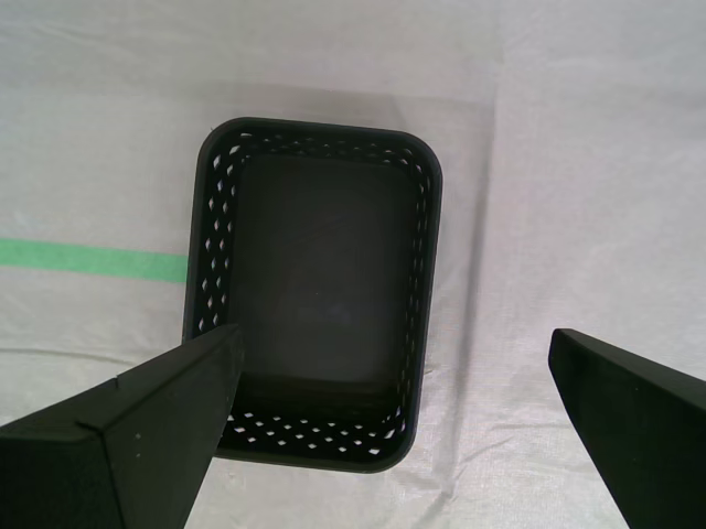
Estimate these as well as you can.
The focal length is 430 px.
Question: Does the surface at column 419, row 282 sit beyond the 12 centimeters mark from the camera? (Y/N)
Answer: Y

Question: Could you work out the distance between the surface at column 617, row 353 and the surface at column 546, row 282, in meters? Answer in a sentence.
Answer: The direct distance between the surface at column 617, row 353 and the surface at column 546, row 282 works out to 0.216 meters.

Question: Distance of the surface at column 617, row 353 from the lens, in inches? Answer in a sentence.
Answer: In camera coordinates, the surface at column 617, row 353 has a depth of 3.5 inches.

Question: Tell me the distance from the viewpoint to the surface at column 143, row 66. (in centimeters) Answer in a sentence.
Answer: Seen from the camera, the surface at column 143, row 66 lies at a depth of 29.0 centimeters.

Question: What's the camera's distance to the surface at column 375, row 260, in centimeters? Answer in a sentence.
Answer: The estimated depth of the surface at column 375, row 260 from the camera is 29.2 centimeters.

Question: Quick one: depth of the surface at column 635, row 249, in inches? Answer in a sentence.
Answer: Relative to the camera, the surface at column 635, row 249 sits at a depth of 11.4 inches.

